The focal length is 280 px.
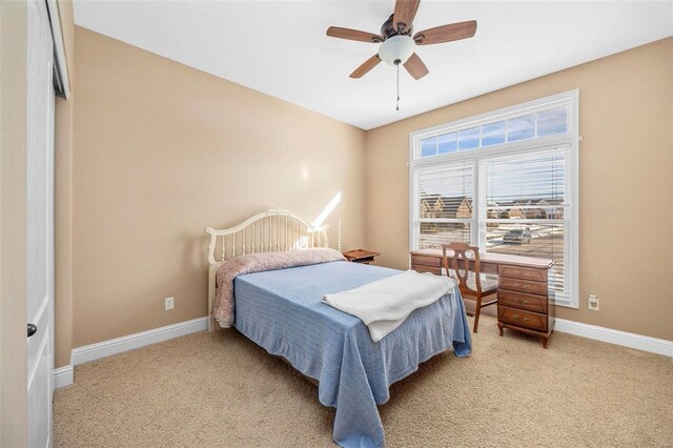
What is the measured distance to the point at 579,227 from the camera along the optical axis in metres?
2.83

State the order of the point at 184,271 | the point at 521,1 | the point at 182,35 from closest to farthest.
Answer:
the point at 521,1 → the point at 182,35 → the point at 184,271

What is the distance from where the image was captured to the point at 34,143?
1.00 metres

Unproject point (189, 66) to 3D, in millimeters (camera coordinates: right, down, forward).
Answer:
(-1481, -1587, 2855)

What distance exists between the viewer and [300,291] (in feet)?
6.98

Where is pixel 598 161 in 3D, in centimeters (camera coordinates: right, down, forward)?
(253, -60, 273)

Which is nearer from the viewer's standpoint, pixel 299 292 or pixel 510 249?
pixel 299 292

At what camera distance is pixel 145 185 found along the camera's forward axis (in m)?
2.58

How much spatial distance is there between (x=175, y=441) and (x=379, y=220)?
3726 mm

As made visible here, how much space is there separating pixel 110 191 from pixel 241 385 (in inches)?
75.8

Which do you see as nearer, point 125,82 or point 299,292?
point 299,292

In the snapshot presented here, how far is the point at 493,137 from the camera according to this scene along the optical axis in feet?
11.3

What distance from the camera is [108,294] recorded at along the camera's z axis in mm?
2398

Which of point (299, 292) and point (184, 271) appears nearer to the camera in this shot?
point (299, 292)

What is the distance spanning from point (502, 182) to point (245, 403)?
3.43 meters

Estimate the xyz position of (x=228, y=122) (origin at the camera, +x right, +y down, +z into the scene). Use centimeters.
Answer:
(-120, -113, 314)

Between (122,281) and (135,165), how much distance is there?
102 centimetres

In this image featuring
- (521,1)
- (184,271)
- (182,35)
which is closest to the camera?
(521,1)

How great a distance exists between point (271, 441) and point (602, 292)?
317cm

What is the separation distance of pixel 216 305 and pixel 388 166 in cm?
319

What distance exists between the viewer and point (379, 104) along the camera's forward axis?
3.76 meters

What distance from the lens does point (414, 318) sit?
76.5 inches

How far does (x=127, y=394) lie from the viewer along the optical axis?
1.89 meters
